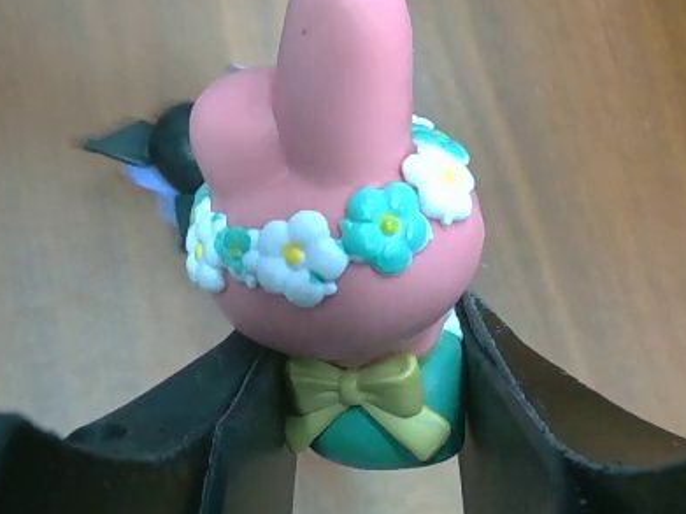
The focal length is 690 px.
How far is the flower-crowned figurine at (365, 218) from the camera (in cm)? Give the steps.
Actual size ≈ 4.0 cm
Opposite edges: (224, 312), (465, 152)
Apparent size = √((465 − 224)² + (312 − 152)²) = 289 px
Depth = focal length × actual size ÷ apparent size = 690 × 4.0 ÷ 289 = 9.6 cm
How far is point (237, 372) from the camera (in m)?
0.095
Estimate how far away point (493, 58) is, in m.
0.279
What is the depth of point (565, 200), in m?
0.271
